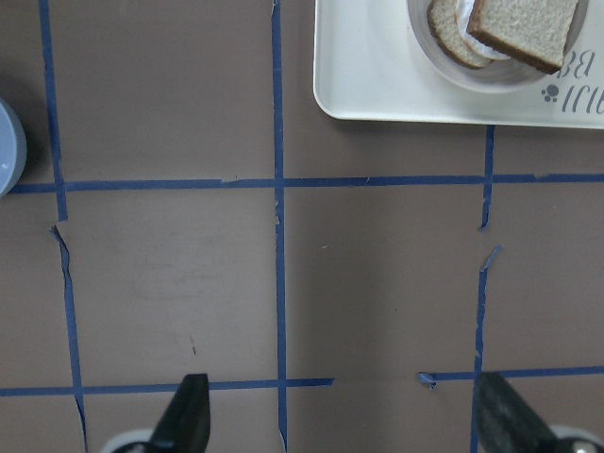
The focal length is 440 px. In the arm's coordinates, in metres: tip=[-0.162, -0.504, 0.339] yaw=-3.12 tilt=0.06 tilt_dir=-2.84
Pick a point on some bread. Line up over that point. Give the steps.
Bread: at (524, 24)
Going straight down, the gripper lands at: (300, 250)
Gap right in the image ≈ 0.225 m
Gap up in the image ≈ 0.227 m
Image right, in the arm's axes = (cos(yaw), sin(yaw)) = (cos(-3.12), sin(-3.12)) = (-1.000, -0.022)
Image up, in the arm's axes = (-sin(yaw), cos(yaw)) = (0.022, -1.000)
Move = gap right × image right + gap up × image up = 0.225 × (-1.000, -0.022) + 0.227 × (0.022, -1.000) = (-0.220, -0.232) m
Goal = tip + move = (-0.162, -0.504) + (-0.220, -0.232) = (-0.382, -0.736) m
Distance to move = √((-0.220)² + (-0.232)²) = 0.320 m
Lined up before the move (within 0.02 m)? 0.320 ≥ 0.02, so no
